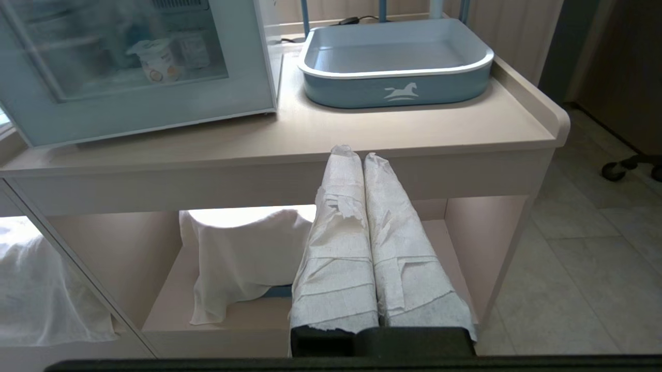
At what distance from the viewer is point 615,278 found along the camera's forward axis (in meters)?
1.298

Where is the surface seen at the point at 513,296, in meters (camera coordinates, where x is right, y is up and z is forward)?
(0.694, -0.414, 1.257)

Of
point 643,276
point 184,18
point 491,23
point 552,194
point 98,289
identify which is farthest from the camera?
point 552,194

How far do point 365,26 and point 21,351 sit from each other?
46.66 inches

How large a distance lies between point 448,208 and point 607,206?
3.611ft

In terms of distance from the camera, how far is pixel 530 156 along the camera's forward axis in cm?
47.5

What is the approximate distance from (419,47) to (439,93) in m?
0.300

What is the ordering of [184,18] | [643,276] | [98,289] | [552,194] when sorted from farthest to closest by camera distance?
[552,194] → [643,276] → [98,289] → [184,18]

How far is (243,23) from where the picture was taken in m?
0.475

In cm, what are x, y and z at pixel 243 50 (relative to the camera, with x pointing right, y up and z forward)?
(-12.7, 20.1, 49.6)

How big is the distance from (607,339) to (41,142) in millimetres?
1655

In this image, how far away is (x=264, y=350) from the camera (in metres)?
0.860

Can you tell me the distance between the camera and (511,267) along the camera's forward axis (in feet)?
4.369

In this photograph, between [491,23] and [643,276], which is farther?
[643,276]

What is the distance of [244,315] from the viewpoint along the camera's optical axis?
2.722ft

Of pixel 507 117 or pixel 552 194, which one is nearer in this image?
pixel 507 117

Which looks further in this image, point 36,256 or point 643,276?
point 643,276

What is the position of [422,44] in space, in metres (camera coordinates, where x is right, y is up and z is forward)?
(0.222, 0.342, 0.803)

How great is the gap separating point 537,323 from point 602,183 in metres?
0.914

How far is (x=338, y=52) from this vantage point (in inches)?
31.66

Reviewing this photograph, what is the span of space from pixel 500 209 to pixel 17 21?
0.801m

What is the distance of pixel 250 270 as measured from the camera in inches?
31.15

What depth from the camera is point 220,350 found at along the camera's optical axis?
86.7 centimetres
